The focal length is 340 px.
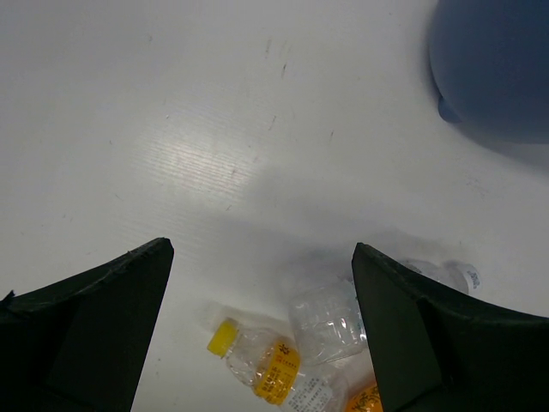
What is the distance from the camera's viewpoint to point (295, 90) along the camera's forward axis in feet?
1.158

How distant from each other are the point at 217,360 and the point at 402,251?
23.7 cm

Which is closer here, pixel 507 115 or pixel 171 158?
pixel 507 115

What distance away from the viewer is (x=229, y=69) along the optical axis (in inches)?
13.73

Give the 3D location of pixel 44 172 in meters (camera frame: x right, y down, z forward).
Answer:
(-0.240, -0.038, 0.347)

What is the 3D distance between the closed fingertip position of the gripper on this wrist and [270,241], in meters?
0.214

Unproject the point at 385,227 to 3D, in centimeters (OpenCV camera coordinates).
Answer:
(12.1, 1.9, 36.7)

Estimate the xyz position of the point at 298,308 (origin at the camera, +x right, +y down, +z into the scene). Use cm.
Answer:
(2.4, 9.6, 32.7)

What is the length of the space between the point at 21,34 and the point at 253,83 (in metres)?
0.239

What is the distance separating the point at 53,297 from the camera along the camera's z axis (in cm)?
8.2

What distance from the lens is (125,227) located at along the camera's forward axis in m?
0.355

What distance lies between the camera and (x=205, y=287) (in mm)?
363

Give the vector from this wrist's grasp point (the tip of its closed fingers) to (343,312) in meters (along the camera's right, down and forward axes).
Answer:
(0.070, 0.079, 0.162)

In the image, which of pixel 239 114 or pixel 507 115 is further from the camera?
pixel 239 114

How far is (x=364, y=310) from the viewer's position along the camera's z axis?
0.128 m

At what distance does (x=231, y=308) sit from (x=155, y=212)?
0.131 meters

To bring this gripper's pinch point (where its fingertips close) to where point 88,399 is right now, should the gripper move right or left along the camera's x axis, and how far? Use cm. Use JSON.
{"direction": "left", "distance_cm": 4.2}

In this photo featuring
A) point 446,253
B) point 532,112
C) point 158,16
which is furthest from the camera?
point 446,253

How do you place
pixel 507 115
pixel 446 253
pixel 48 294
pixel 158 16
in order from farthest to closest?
pixel 446 253 → pixel 158 16 → pixel 507 115 → pixel 48 294

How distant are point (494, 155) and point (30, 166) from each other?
49.6cm

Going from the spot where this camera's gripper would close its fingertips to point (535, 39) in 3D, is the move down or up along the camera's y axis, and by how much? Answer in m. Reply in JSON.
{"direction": "up", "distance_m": 0.120}

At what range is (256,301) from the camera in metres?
0.367

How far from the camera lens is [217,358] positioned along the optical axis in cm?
37.0

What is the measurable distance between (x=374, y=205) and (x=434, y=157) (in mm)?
84

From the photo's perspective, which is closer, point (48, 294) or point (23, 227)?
point (48, 294)

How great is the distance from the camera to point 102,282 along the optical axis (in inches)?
3.69

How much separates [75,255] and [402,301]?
0.362m
